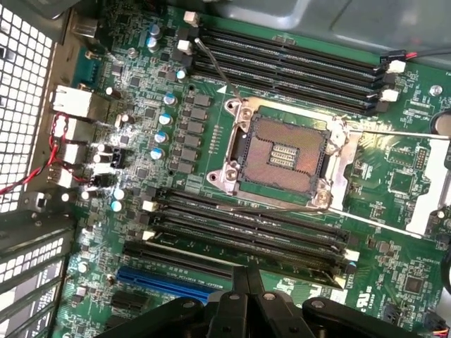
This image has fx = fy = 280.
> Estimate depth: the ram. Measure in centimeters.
21.2 cm
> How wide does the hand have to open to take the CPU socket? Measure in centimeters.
5.8 cm
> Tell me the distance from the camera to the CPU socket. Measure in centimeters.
21.0 cm
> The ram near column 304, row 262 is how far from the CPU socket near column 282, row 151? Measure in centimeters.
8.7 cm
